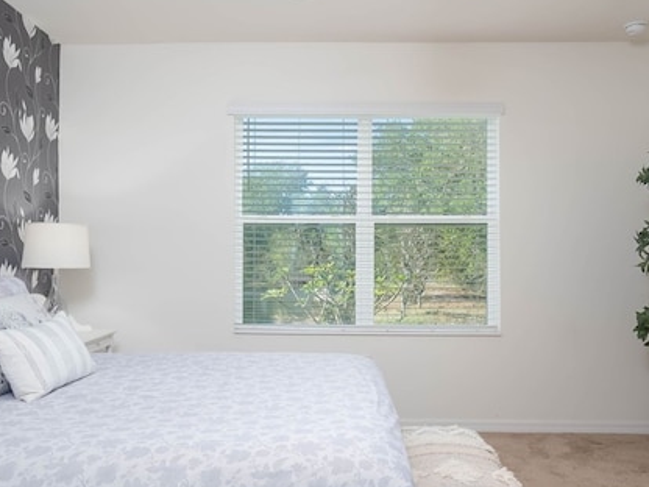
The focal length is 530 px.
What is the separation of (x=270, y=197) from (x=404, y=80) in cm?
125

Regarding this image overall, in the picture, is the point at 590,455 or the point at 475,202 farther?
the point at 475,202

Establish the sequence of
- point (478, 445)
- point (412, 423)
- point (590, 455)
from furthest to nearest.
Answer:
point (412, 423) → point (590, 455) → point (478, 445)

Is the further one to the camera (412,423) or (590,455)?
(412,423)

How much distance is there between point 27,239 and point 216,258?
1112 mm

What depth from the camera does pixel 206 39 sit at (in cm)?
379

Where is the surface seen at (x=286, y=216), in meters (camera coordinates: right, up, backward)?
(-0.26, 0.19, -3.83)

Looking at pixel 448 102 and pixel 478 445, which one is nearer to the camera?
pixel 478 445

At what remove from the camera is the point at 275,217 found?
3.83 meters

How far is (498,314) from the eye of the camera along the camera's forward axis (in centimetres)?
361

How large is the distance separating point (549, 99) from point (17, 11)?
343 cm

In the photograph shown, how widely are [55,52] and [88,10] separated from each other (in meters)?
0.65

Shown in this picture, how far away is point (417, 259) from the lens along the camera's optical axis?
3.74m

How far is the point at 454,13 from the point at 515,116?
0.84 m

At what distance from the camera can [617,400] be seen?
3.46 metres

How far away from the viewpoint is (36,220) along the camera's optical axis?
3.66 metres

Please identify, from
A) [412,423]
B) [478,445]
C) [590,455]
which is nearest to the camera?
[478,445]

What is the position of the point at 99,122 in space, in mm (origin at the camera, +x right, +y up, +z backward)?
(-1554, 838, -3910)

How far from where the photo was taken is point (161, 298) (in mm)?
3850

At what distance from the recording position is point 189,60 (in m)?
3.86

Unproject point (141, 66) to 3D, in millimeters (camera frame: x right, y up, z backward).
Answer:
(-1259, 1228, -3889)

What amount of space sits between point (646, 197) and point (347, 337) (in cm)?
230

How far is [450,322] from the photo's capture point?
3.69 meters
